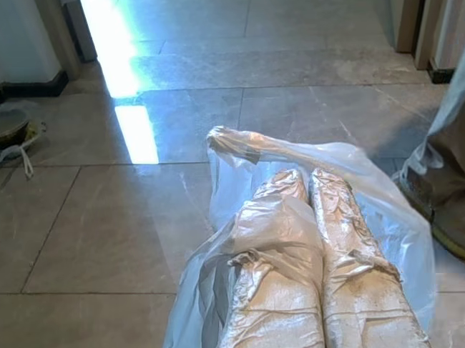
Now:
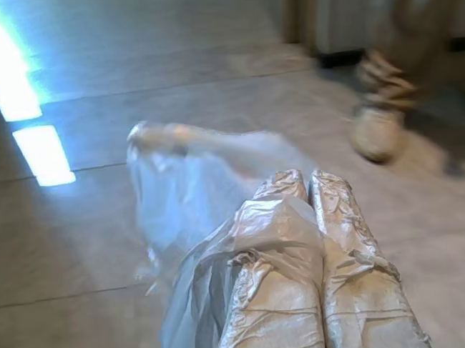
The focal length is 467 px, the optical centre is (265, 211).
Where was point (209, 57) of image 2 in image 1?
[314, 60]
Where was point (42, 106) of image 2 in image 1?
[145, 93]
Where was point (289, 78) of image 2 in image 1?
[396, 90]
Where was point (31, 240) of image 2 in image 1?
[120, 229]
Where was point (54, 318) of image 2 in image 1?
[133, 313]
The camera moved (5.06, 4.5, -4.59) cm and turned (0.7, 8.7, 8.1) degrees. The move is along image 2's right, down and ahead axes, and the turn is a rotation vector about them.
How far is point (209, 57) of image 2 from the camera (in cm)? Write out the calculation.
In image 1: (314, 60)
Lens distortion: small
Corrected for the turn = (314, 60) rotated by (-0.7, -8.7, -8.1) degrees = (222, 66)
Shift in x = 222 − 209 = 13 px
Pixels from centre = 222 − 265 = -43 px
Depth = (focal length × move right − pixels from centre × move ahead) / shift = (467 × 5.06 − (-43) × (-4.59)) / 13 = (2363.02 − 197.37) / 13 = 2165.65 / 13 = 166.6 cm
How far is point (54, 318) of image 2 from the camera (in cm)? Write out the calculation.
In image 1: (133, 313)
Lens distortion: small
Corrected for the turn = (133, 313) rotated by (-0.7, -8.7, -8.1) degrees = (70, 349)
Shift in y = 349 − 318 = 31 px
Pixels from centre = 349 − 211 = 138 px
Depth = (focal length × move down − pixels from centre × move ahead) / shift = (467 × 4.5 − 138 × (-4.59)) / 31 = (2101.5 − (-633.42)) / 31 = 2734.92 / 31 = 88.2 cm
